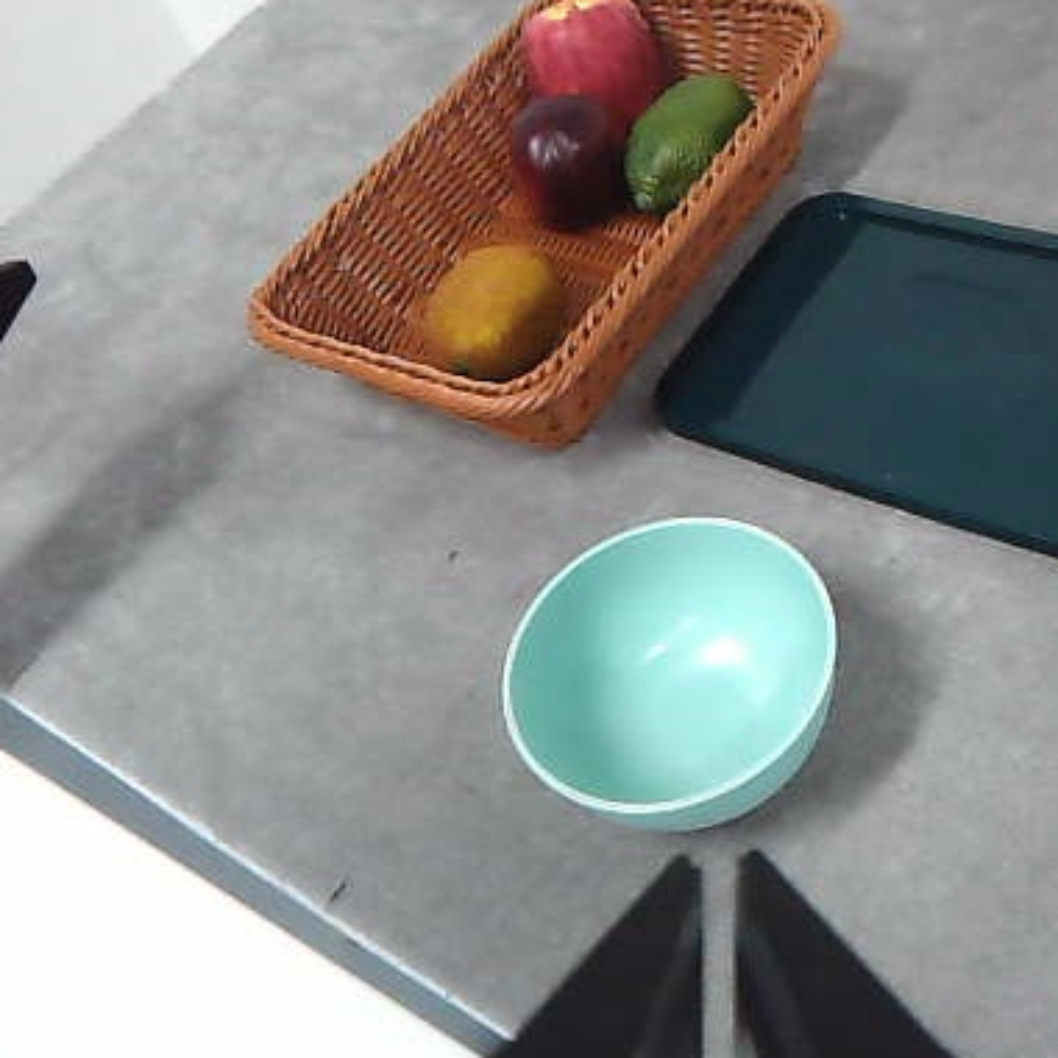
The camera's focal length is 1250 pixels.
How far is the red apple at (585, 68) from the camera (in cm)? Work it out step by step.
Real size ~ 6.4 cm
Edge pixels: (546, 93), (650, 29)
Size in pixels = sqrt((650 - 546)**2 + (93 - 29)**2) = 122 px
Distance = focal length * real size / size in pixels = 1250 * 6.4 / 122 = 65.6 cm
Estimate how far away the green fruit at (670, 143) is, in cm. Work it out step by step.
Real size ~ 7.3 cm
Edge pixels: (632, 191), (726, 77)
Size in pixels = sqrt((726 - 632)**2 + (191 - 77)**2) = 148 px
Distance = focal length * real size / size in pixels = 1250 * 7.3 / 148 = 61.7 cm
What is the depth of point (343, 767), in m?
0.51
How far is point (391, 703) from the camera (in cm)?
52.3
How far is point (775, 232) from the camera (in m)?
0.63
